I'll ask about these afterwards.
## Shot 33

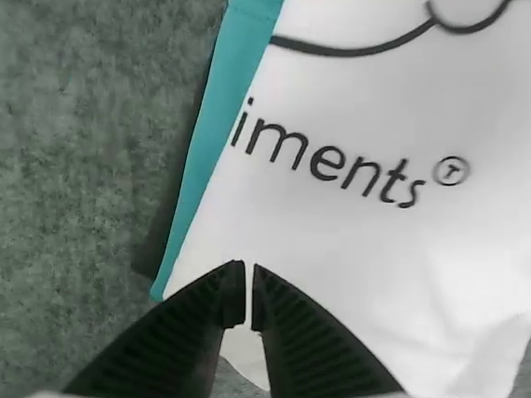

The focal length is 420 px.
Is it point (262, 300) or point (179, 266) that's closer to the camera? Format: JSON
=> {"estimate": "point (262, 300)"}
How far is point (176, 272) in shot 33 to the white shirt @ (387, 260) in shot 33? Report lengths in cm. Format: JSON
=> {"estimate_cm": 10.6}
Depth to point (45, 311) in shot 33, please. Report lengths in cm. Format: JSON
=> {"estimate_cm": 21.5}
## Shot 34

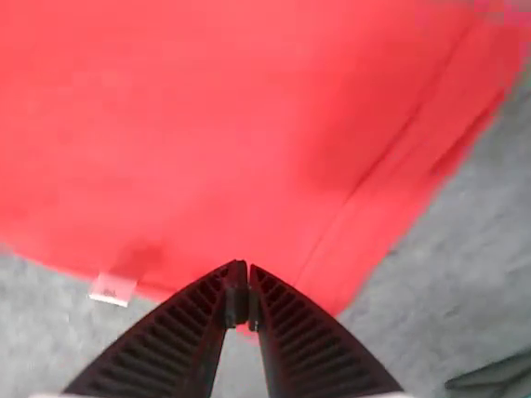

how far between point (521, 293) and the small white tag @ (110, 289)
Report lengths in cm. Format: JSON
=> {"estimate_cm": 18.0}
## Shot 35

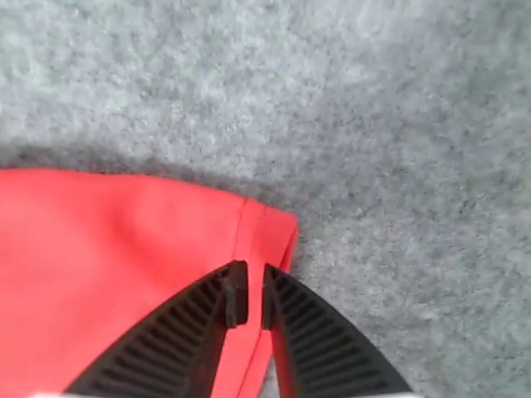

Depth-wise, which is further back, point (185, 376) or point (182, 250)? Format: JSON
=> {"estimate": "point (182, 250)"}
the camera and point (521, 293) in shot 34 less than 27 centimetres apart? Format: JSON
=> {"estimate": true}
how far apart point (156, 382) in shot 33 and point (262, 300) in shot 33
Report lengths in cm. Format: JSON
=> {"estimate_cm": 3.9}
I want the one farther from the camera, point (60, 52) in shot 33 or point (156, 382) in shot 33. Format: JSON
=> {"estimate": "point (60, 52) in shot 33"}
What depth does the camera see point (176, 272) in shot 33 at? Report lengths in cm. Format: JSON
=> {"estimate_cm": 21.4}
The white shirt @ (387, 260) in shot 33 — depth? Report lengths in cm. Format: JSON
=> {"estimate_cm": 20.2}
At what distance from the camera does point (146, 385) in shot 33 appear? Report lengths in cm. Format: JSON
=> {"estimate_cm": 8.2}
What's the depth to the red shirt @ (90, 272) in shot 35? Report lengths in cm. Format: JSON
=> {"estimate_cm": 14.3}
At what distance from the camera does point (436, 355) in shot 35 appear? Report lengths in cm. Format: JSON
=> {"estimate_cm": 16.0}
